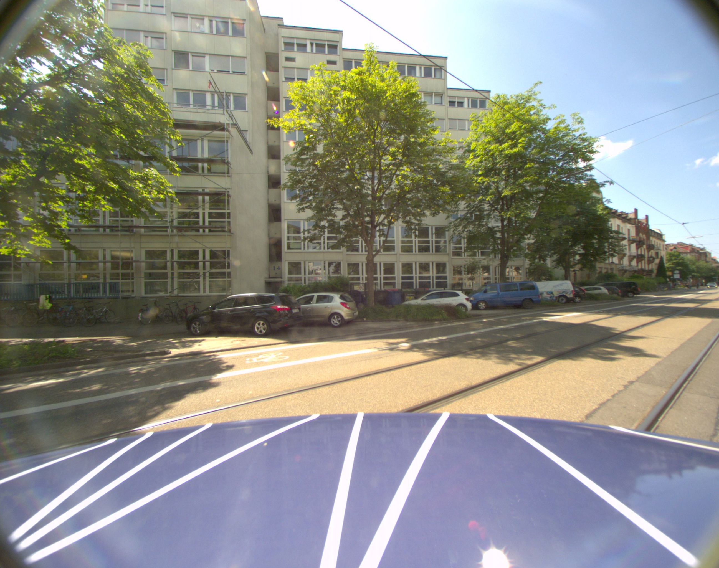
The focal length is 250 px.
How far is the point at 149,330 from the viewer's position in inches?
448

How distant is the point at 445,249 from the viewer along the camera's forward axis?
26.4 meters

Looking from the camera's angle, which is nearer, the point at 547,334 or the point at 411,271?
the point at 547,334

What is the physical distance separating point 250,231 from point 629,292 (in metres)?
43.5

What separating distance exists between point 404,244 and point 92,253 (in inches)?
1050

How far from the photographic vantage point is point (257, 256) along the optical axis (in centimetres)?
1983

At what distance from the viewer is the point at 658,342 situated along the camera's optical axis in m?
7.14

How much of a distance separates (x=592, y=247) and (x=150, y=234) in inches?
1458

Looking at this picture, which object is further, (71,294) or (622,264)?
(622,264)

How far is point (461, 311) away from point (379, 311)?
406 cm

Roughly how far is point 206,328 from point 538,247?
30551mm

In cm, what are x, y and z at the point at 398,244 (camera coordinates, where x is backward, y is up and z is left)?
(-2558, 432, -381)

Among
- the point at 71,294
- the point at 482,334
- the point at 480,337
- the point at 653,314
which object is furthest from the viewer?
the point at 71,294

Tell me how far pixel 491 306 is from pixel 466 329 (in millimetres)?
9109

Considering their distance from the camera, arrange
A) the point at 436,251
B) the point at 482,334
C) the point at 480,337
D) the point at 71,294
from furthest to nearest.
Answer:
the point at 436,251
the point at 71,294
the point at 482,334
the point at 480,337

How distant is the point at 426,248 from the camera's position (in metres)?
30.5

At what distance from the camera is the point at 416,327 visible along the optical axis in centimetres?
1060

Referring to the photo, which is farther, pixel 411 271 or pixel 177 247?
pixel 411 271

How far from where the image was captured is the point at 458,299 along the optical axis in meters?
14.1

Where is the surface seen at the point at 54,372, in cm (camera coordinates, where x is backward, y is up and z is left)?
(-518, -176, 629)

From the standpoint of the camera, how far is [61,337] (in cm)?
970

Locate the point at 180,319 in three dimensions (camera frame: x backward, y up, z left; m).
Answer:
(-12.28, -1.61, 8.77)

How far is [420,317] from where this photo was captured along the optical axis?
11846 mm
